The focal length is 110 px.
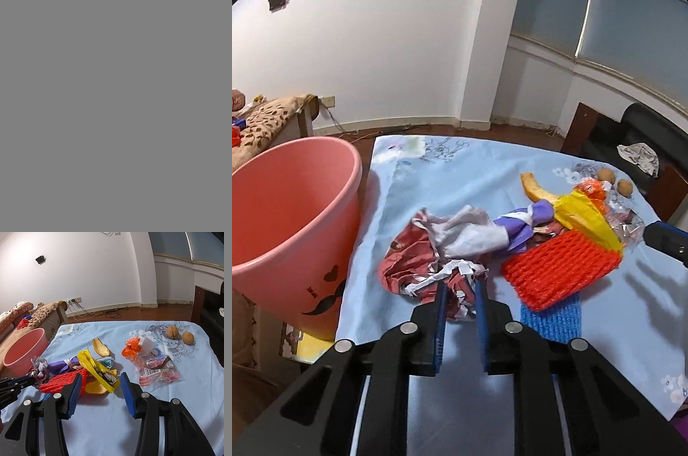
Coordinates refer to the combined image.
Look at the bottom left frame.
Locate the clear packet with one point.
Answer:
[159,373]

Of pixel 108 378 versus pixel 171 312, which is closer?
pixel 108 378

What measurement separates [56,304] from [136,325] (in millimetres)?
870

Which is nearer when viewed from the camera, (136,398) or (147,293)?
(136,398)

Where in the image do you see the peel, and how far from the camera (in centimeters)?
[101, 346], 26.7 centimeters

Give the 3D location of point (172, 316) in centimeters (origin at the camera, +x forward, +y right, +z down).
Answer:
(136.7, 91.2, -41.1)

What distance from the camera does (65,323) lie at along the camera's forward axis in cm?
101.6

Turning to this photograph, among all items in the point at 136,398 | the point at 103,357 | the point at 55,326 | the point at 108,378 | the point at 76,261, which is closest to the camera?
the point at 136,398

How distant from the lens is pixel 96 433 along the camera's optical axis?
0.119 m

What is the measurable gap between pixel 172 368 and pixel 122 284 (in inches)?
65.68

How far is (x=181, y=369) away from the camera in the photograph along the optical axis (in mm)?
185

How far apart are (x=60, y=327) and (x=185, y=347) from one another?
439 mm

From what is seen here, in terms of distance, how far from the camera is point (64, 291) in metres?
1.513

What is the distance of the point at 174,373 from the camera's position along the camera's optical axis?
162 mm

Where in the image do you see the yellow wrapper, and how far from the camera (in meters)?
[97, 368], 0.167 meters

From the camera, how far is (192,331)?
0.254m

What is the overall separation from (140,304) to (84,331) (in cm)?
157.2

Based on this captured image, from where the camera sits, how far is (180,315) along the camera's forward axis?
4.561 feet

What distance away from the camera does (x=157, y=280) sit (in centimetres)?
148.9

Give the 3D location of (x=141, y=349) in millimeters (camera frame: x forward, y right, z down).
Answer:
(211, 60, 11)
